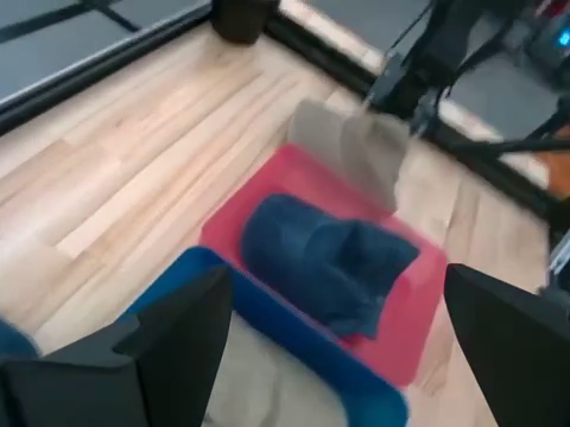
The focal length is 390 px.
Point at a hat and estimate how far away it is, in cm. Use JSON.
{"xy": [358, 142], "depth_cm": 54.3}
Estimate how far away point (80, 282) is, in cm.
36.6
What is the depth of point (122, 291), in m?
0.377
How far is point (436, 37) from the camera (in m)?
0.590
